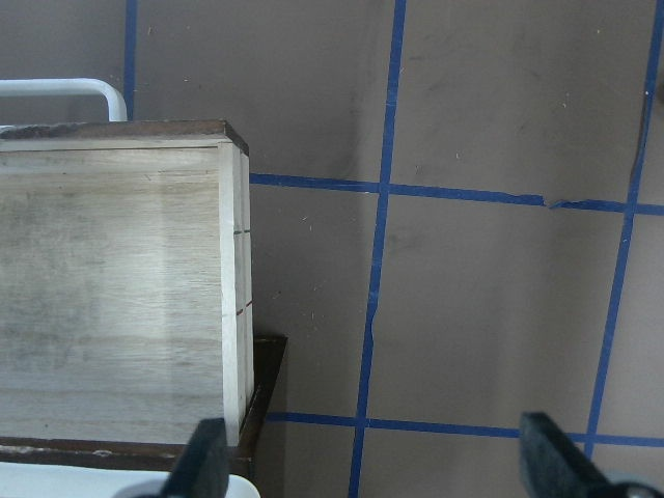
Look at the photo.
distance from camera to point x=579, y=242? Tell me briefly.
Answer: Roughly 465mm from the viewpoint.
closest to cam between point x=71, y=236 and point x=473, y=54? Tell me briefly.
Answer: I'd say point x=71, y=236.
From the viewpoint of this shot, is point x=350, y=296 under 300mm away?
Answer: no
Between point x=473, y=54 and point x=111, y=316, what's the distance? Tell me briefly.
Answer: Roughly 378mm in a straight line.
